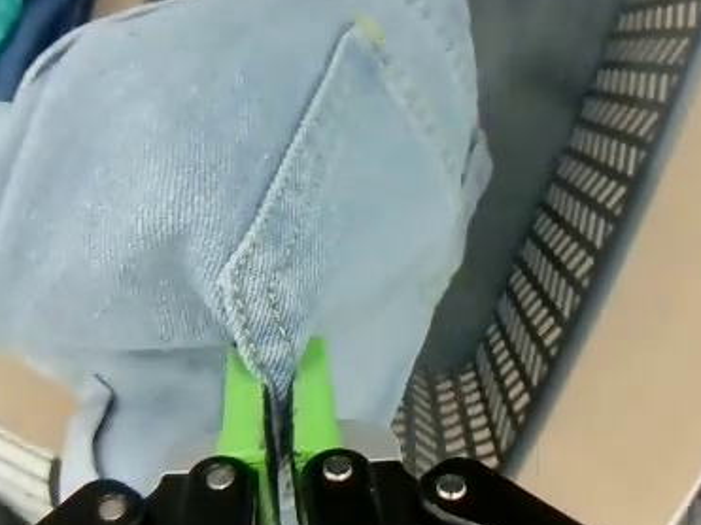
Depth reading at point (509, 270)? From the lens, point (509, 270) is about 41.2 cm away.
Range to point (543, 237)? The estimated depth of point (543, 237) from the camera is 37.4 cm.
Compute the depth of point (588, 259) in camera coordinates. The z-distance from the camera to point (588, 259) is 30.1 cm.
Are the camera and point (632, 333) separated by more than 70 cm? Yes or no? No.
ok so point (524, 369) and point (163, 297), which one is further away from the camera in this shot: Comparing how far point (524, 369) and point (163, 297) are from the camera, the farther is point (524, 369).
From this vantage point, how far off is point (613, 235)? The camera's distance to point (613, 235) comes out to 28.2 cm.
